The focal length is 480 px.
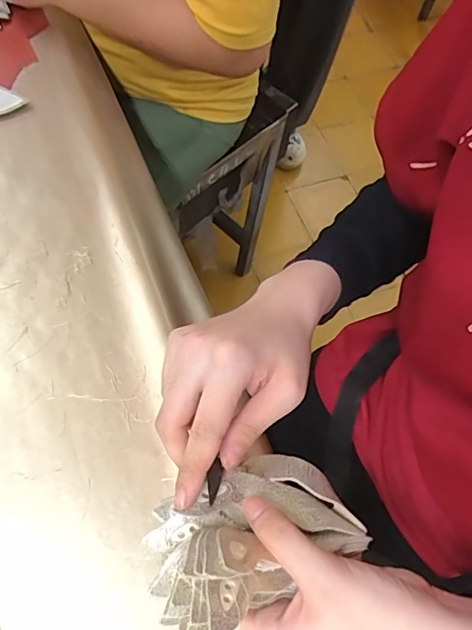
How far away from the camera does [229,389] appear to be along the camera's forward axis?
0.251 metres

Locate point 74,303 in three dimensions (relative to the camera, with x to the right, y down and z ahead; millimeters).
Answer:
(-146, -9, 424)

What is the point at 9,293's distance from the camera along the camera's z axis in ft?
1.380

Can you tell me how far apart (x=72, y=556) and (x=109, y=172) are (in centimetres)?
36.7

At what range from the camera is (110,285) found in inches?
17.19

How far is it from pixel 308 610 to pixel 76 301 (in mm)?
314

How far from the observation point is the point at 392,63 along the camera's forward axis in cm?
178.8

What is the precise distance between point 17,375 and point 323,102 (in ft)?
5.119

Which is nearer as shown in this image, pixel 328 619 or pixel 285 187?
pixel 328 619

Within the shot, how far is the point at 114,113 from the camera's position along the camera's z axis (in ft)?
1.868

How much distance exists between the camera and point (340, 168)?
1.531 m

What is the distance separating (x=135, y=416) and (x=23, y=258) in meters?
0.187

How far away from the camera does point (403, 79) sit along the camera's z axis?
39.3 centimetres

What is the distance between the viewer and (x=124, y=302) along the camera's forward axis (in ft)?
1.407

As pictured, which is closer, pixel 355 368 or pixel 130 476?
pixel 130 476

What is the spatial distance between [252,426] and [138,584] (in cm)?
16.6

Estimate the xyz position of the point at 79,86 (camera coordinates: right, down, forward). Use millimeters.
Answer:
(-176, -252, 555)

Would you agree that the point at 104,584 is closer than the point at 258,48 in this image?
Yes

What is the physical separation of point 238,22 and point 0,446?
18.53 inches

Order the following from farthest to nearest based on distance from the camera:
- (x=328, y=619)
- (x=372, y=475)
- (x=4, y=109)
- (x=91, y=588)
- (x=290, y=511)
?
(x=4, y=109) > (x=372, y=475) > (x=91, y=588) > (x=290, y=511) > (x=328, y=619)

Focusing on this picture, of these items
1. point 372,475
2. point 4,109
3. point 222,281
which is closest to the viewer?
point 372,475

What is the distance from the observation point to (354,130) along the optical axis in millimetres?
1632

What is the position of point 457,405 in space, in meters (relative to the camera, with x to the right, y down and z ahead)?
(0.142, 0.060, 0.317)
